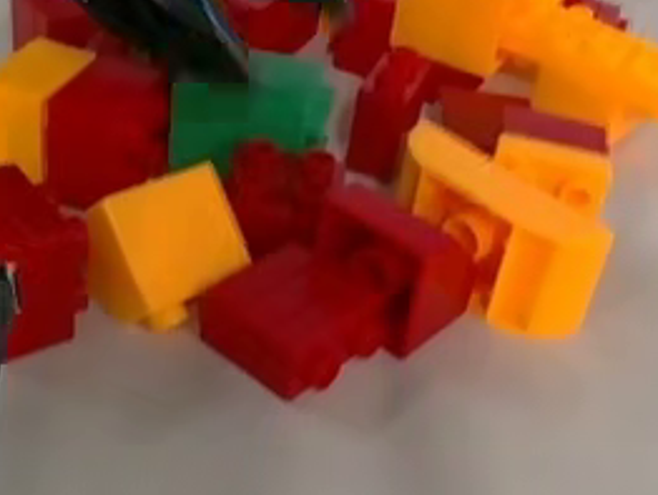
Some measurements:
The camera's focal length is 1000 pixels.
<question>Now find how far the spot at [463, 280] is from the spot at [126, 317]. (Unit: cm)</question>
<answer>I get 8.2 cm.</answer>
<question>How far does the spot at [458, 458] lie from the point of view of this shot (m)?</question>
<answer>I'd say 0.219 m.</answer>
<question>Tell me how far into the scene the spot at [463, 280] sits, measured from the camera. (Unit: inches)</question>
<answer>Around 9.7 in.</answer>
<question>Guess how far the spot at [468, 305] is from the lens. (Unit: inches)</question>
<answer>10.1 in, roughly.</answer>
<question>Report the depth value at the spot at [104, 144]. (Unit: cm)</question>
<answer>Looks like 26.1 cm.</answer>
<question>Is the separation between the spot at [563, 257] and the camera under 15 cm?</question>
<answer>no</answer>
